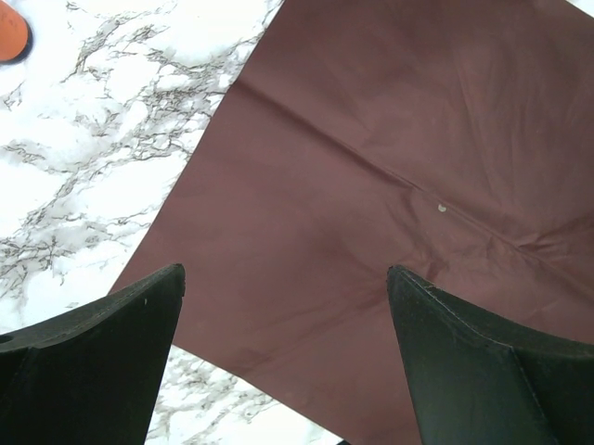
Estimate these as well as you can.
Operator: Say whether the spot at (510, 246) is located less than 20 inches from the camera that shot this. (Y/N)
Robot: Y
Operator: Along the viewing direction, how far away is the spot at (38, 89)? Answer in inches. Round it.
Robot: 15 inches
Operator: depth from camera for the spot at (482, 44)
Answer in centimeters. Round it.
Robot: 40 centimeters
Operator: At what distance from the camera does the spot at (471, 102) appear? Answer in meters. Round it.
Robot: 0.40 meters
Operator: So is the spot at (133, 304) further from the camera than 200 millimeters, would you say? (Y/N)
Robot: N
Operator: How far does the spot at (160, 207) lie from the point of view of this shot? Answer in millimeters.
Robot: 385 millimeters
